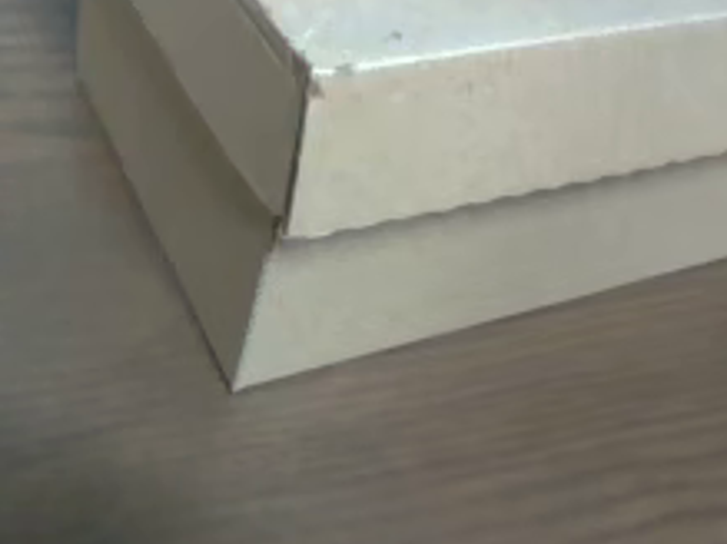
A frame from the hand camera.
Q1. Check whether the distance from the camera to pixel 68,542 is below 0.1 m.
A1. No

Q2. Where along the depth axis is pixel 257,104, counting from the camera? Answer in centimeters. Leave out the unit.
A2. 21.8

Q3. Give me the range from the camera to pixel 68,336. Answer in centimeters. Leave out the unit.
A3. 27.3

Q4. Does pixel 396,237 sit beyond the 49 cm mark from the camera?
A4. No

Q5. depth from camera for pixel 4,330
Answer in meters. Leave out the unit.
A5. 0.269

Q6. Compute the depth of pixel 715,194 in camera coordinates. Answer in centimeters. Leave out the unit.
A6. 30.7

